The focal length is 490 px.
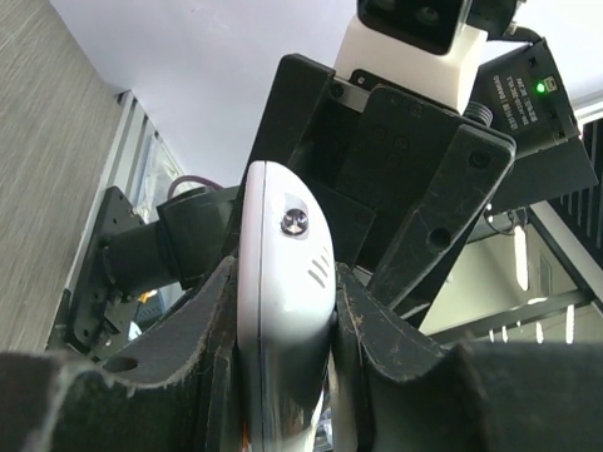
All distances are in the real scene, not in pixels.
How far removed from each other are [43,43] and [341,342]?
1.738 ft

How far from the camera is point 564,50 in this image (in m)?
0.724

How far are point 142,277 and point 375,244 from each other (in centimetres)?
29.6

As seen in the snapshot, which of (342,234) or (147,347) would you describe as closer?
(147,347)

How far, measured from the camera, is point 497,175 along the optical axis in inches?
7.01

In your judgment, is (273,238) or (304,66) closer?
(273,238)

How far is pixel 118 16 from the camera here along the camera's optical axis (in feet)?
1.956

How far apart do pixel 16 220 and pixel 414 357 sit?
38.2 centimetres

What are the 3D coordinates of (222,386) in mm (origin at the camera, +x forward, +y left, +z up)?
(81, 13, -26)

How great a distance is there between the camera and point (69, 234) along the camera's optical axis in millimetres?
436

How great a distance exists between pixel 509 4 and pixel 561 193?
34.40 inches

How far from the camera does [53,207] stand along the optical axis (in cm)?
42.6

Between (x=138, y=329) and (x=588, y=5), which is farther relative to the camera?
(x=588, y=5)

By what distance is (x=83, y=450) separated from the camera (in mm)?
39

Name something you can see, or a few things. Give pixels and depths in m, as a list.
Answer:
- remote control (278, 318): 0.088 m

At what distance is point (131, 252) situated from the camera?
1.462ft

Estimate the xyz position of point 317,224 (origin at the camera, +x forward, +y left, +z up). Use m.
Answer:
(0.103, -0.003, 0.000)

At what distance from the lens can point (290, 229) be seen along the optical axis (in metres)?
0.098
